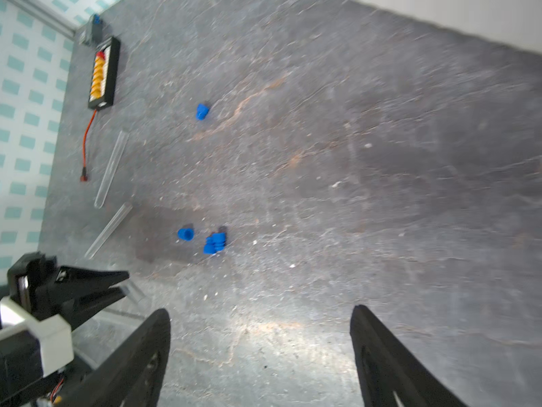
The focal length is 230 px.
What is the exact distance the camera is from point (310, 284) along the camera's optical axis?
24.6 centimetres

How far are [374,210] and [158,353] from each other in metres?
0.21

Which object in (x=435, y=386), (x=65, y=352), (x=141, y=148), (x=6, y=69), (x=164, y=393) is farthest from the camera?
(x=6, y=69)

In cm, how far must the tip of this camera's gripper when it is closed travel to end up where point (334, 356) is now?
17.4

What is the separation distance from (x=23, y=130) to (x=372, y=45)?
2.775 feet

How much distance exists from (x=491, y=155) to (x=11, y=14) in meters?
1.01

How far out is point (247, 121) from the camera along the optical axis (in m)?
0.30

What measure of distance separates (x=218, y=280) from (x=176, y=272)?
7.9cm

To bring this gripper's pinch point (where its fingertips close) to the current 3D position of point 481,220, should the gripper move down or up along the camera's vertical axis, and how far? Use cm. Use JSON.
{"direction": "up", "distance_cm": 3.6}

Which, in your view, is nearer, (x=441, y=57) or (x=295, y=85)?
(x=441, y=57)

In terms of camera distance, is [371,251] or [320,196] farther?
[320,196]

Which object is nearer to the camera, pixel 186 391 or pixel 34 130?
pixel 186 391

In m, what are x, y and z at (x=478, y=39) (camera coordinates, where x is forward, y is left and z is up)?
(0.207, -0.181, 0.134)

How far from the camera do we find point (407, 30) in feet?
0.76

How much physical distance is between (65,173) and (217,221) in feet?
1.65

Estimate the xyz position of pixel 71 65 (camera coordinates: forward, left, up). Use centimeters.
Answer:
(58.7, 55.5, 35.6)

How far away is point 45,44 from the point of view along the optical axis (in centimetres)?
60.0

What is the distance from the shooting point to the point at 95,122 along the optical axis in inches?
19.31

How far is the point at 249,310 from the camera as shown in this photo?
27.3cm

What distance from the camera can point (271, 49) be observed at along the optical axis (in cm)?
30.2

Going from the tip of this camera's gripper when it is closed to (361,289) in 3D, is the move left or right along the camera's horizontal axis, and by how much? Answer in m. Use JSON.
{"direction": "right", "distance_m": 0.091}

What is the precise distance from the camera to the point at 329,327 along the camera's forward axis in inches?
9.19

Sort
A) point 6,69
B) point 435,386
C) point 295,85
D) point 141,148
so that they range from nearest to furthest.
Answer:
1. point 435,386
2. point 295,85
3. point 141,148
4. point 6,69

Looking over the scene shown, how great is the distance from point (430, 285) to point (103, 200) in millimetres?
533

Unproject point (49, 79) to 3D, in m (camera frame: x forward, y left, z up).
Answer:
(0.612, 0.646, 0.335)

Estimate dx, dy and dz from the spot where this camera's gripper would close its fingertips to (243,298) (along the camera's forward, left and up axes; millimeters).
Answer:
(182, 30, -59)

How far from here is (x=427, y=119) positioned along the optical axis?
0.22m
